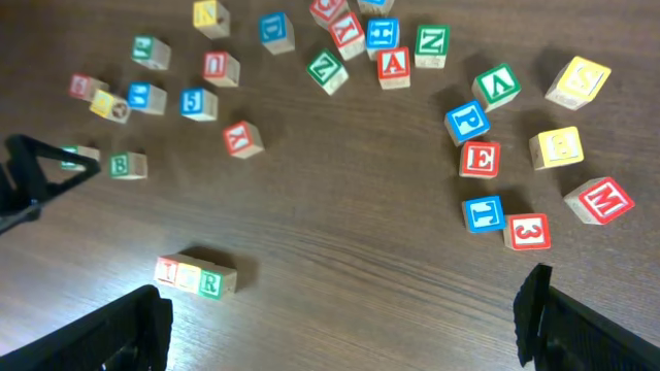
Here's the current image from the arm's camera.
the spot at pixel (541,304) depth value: 0.082m.
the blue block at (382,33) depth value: 0.333m.
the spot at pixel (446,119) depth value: 0.321m.
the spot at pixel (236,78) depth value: 0.407m.
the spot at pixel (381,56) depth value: 0.331m.
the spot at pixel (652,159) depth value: 0.293m.
